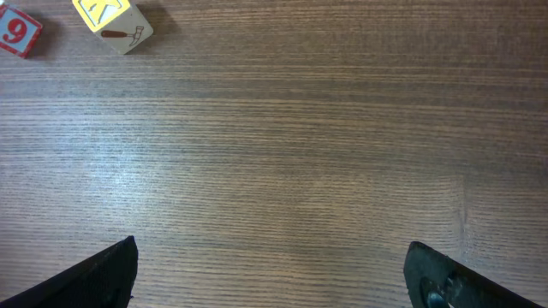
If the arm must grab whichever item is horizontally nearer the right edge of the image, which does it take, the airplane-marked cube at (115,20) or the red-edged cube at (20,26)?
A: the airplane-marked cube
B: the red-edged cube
A
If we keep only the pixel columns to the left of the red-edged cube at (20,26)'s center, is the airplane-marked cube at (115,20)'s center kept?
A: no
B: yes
A
